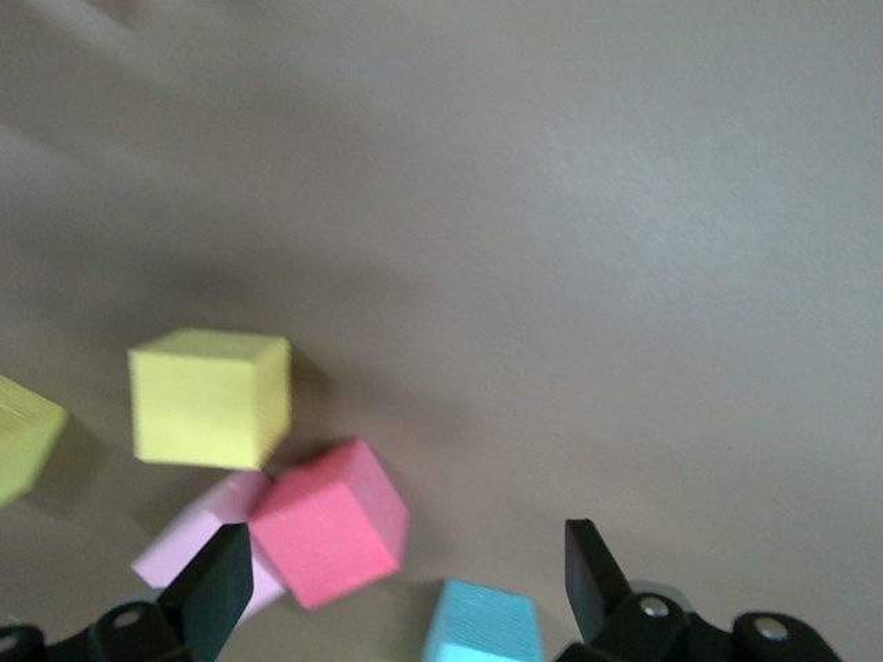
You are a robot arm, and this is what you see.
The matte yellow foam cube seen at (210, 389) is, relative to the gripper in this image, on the left.
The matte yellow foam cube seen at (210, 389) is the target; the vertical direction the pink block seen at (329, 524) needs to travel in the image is up.
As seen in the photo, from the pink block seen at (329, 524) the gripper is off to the right.
